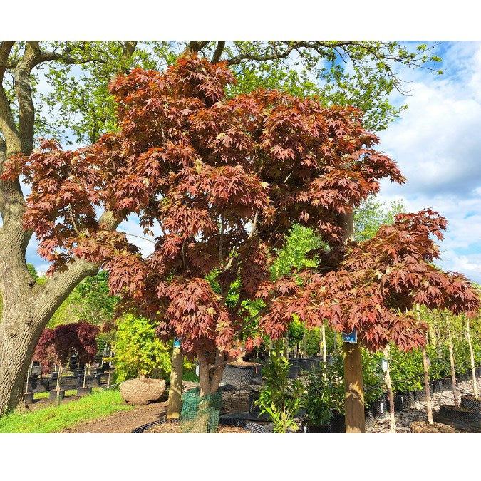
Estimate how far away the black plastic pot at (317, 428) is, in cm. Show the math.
Endpoints: (304, 428), (330, 429)
Actual size ≈ 34.7 cm
Apparent size = √((330 - 304)² + (429 - 428)²) = 26 px
Focal length ≈ 370 px
Depth = focal length × actual size / apparent size = 370 × 34.7 / 26 = 493.8 cm
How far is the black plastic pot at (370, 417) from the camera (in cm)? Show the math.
Endpoints: (369, 408), (370, 427)
Actual size ≈ 30.3 cm
Apparent size = √((370 - 369)² + (427 - 408)²) = 19 px
Depth = focal length × actual size / apparent size = 370 × 30.3 / 19 = 590.1 cm
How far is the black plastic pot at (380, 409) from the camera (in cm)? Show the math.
Endpoints: (382, 398), (382, 418)
Actual size ≈ 32.6 cm
Apparent size = 418 - 398 = 20 px
Depth = focal length × actual size / apparent size = 370 × 32.6 / 20 = 603.1 cm
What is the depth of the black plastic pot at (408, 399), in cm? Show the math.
Endpoints: (408, 391), (408, 408)
Actual size ≈ 33.5 cm
Apparent size = 408 - 391 = 17 px
Depth = focal length × actual size / apparent size = 370 × 33.5 / 17 = 729.1 cm
